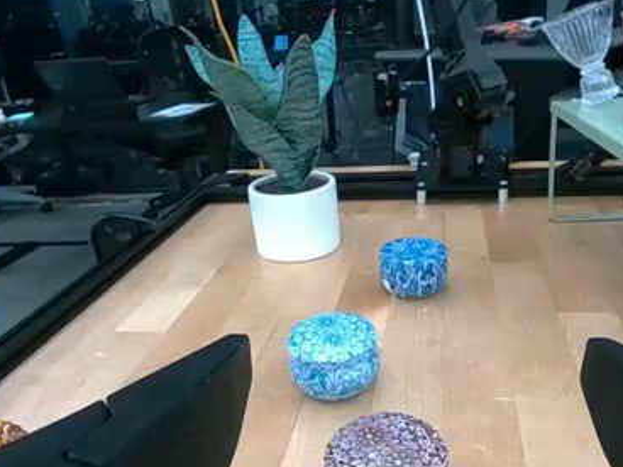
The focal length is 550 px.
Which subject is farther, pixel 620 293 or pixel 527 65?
pixel 527 65

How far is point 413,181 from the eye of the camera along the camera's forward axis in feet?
2.545

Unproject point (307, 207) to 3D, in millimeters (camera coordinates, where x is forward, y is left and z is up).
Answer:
(572, 3, 26)

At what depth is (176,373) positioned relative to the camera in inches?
3.38

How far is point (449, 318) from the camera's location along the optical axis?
451 millimetres

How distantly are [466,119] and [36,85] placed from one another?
247.6cm

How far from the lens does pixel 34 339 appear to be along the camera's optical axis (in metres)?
0.476

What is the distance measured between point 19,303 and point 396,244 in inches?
96.60

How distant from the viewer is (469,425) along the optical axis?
0.331 meters

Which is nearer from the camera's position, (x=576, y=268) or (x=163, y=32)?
(x=576, y=268)

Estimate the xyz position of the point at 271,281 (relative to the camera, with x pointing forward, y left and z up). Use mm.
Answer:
(554, 38, -49)

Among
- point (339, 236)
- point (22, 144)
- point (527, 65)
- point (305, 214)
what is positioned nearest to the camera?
point (305, 214)

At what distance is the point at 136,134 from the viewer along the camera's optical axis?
217.0 centimetres

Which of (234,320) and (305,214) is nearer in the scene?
(234,320)

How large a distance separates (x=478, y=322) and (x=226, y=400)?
1.255ft

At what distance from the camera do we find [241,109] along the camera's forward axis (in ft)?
1.746

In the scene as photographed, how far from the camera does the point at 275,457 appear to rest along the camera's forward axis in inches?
12.83

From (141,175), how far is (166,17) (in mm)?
1019

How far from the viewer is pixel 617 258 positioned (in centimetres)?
52.3

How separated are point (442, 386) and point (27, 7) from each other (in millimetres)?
3378

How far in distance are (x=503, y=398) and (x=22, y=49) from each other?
327.6 cm

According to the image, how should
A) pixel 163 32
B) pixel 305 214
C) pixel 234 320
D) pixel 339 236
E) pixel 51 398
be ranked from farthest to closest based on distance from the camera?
pixel 163 32, pixel 339 236, pixel 305 214, pixel 234 320, pixel 51 398

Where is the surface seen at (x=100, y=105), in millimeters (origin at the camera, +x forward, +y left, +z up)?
(2271, 821, 499)
